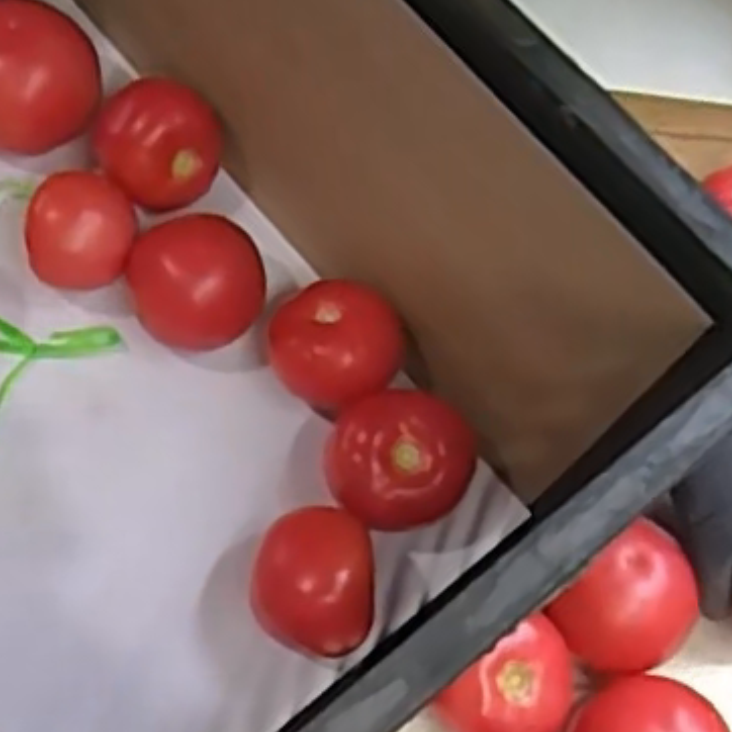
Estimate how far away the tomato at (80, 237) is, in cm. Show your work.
Opposite edges: (80, 169), (80, 291)
Real size ≈ 6.4 cm
Size in pixels = 291 - 169 = 122 px
Focal length ≈ 1120 px
Distance = focal length * real size / size in pixels = 1120 * 6.4 / 122 = 58.8 cm
